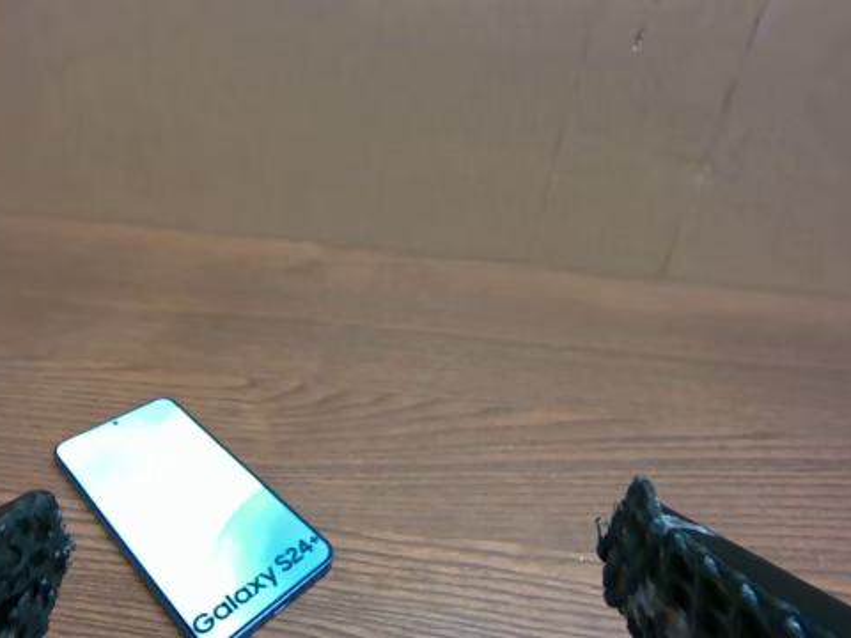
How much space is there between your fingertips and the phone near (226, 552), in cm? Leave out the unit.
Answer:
19.9
